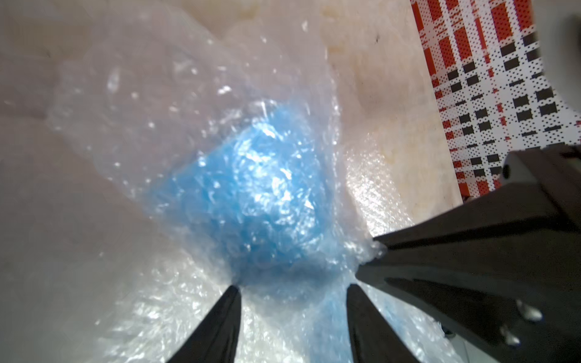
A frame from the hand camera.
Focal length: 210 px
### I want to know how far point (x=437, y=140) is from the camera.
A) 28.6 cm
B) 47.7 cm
B

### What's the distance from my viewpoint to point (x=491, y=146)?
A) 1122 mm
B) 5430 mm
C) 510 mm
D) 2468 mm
C

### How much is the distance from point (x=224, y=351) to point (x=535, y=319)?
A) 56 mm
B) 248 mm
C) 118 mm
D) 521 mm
C

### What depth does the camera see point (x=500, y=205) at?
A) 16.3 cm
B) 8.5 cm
B

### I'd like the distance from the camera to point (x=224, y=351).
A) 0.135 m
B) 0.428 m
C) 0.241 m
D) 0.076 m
D

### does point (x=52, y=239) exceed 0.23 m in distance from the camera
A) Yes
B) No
B

